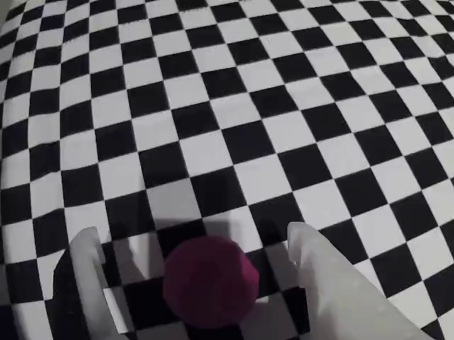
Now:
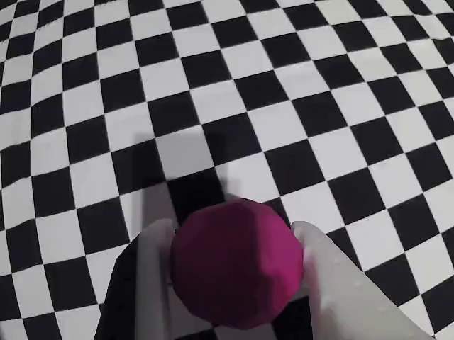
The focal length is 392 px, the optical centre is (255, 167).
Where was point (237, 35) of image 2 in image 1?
[250, 53]
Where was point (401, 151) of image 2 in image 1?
[400, 155]
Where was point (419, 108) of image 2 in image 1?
[416, 117]
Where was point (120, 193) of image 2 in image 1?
[147, 187]
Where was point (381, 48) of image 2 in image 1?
[380, 66]
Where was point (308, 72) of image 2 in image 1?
[315, 87]
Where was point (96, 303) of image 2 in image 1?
[119, 286]
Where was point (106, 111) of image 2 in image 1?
[133, 117]
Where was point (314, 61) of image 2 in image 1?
[320, 78]
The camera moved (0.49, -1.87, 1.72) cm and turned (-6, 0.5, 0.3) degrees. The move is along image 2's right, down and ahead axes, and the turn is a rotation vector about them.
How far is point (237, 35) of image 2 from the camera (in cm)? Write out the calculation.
Match in image 1: (250, 53)
Lens distortion: too large to triangulate
Estimated depth ≈ 18.8 cm
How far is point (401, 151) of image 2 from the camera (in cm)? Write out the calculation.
Match in image 1: (400, 155)
Lens distortion: too large to triangulate
Estimated depth ≈ 16.5 cm
